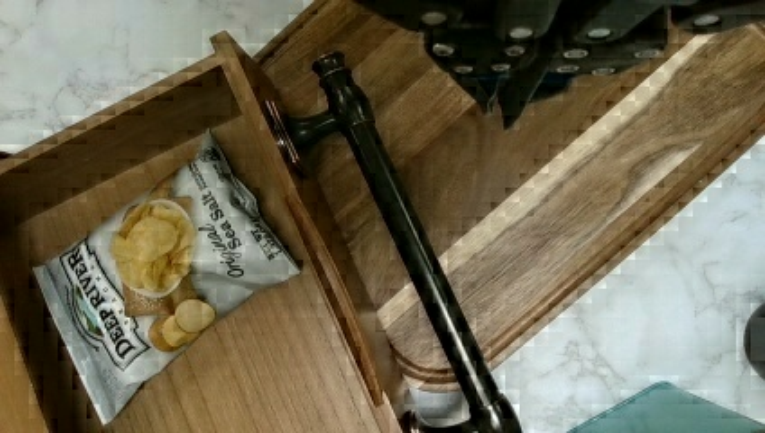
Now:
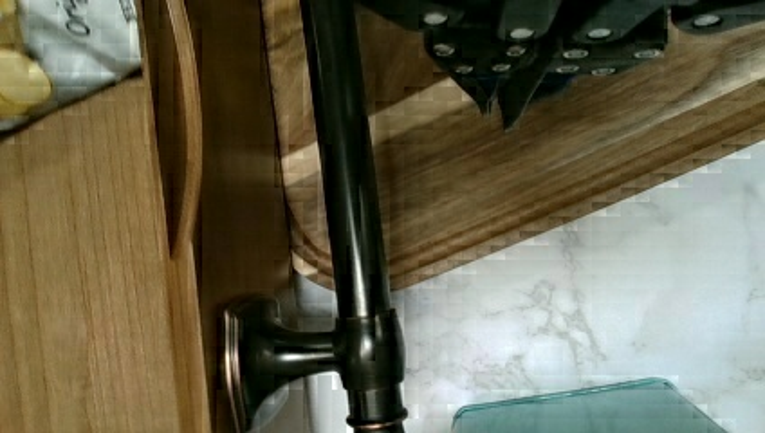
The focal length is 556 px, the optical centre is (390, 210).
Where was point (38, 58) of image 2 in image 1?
[205, 298]
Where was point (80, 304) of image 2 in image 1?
out of view
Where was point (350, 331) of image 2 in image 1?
[484, 416]
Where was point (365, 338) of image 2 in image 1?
[493, 418]
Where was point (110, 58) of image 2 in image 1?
[256, 284]
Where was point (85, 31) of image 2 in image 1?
[241, 273]
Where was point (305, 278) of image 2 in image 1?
[417, 390]
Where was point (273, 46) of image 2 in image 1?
[348, 240]
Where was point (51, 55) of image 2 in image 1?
[212, 292]
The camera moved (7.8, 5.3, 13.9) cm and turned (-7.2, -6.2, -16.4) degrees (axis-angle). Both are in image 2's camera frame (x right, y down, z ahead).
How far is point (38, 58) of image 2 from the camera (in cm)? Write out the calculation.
Match in image 1: (205, 298)
Lens distortion: small
With the camera's turn undone = (205, 298) rotated by (7.2, 6.2, 16.4) degrees = (263, 182)
Parallax in x = 263 - 38 = 225 px
Pixels from centre = 263 - 390 = -127 px
Depth = (focal length * move right - pixels from centre * move ahead) / parallax = (556 * 7.8 - (-127) * 13.9) / 225 = (4336.8 - (-1765.3)) / 225 = 6102.1 / 225 = 27.1 cm
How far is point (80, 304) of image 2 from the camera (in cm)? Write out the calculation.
Match in image 1: out of view, so can't triangulate
Estimated depth ~ 29.7 cm
